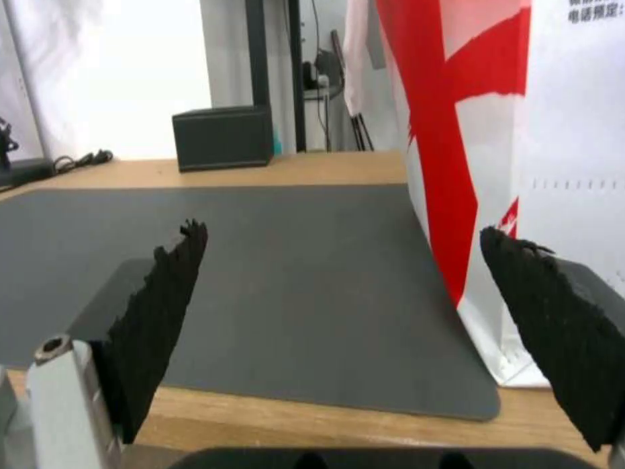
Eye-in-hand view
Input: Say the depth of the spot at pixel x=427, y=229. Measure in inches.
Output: 10 inches
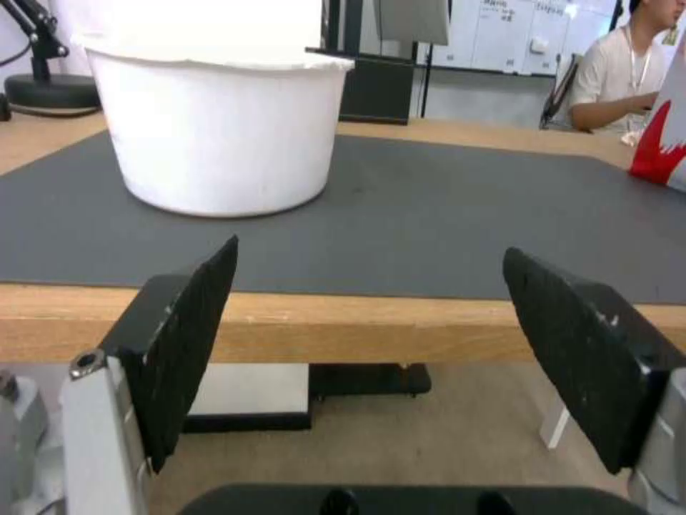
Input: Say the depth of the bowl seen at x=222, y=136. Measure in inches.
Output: 10 inches
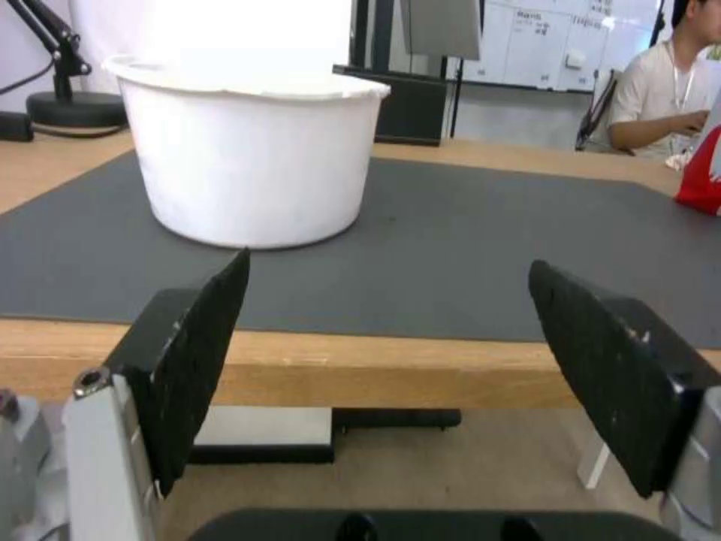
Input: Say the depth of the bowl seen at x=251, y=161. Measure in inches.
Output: 10 inches
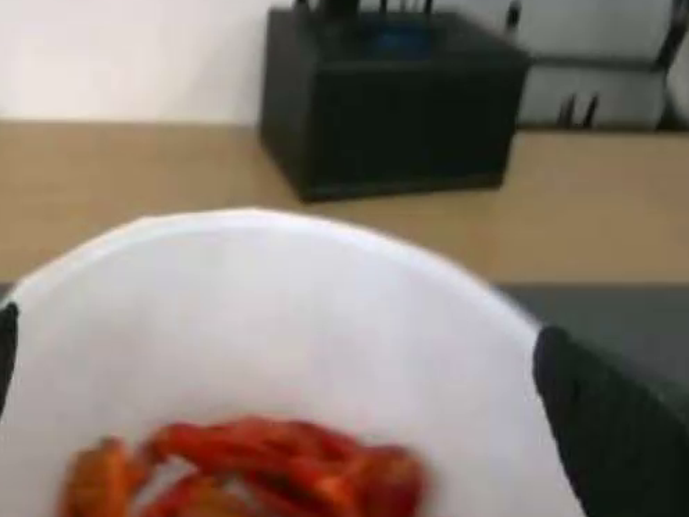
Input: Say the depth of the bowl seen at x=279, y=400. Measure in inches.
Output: 13 inches
